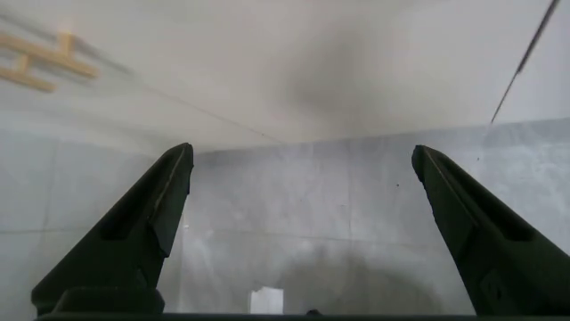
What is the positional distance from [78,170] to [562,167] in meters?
1.01

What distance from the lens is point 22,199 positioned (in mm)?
603

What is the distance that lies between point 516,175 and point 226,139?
22.63 inches

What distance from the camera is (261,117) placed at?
472 millimetres

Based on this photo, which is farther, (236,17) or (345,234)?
(345,234)

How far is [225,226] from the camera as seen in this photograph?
2.884ft

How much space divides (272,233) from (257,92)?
0.51m

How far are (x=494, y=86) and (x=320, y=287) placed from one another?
0.57m

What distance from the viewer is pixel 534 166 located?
54.2 cm

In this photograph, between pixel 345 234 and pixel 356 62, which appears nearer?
pixel 356 62

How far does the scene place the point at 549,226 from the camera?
20.43 inches

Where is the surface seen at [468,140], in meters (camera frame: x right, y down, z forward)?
(0.384, -0.038, 0.600)

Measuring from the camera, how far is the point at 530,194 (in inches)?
21.23

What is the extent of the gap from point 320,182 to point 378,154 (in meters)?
0.16

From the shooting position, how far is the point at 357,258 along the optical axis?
0.68 m

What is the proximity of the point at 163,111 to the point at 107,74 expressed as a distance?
4.80 inches

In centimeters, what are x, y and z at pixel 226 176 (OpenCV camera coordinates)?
(-17.4, 5.7, 89.9)

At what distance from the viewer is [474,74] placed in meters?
0.33

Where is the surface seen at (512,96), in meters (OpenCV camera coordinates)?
(0.306, -0.082, 0.384)

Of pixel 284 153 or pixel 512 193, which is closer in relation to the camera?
pixel 512 193

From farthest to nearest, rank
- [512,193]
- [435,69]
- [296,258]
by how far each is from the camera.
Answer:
1. [296,258]
2. [512,193]
3. [435,69]

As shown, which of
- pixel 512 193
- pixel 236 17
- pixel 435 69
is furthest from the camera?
pixel 512 193

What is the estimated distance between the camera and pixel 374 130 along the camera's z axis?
0.55m
